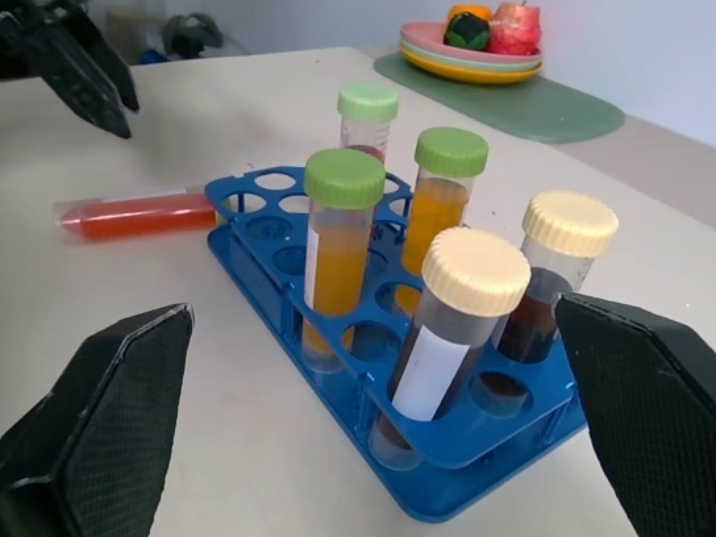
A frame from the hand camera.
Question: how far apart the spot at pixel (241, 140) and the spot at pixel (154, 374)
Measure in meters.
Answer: 0.454 meters

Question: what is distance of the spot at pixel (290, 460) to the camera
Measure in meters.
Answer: 0.235 meters

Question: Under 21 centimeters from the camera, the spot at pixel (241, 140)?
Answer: No

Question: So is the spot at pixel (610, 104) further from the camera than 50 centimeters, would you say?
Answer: Yes

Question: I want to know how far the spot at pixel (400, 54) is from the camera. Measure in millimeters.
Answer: 792 millimeters

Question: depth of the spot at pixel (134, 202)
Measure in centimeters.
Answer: 35.9 centimeters

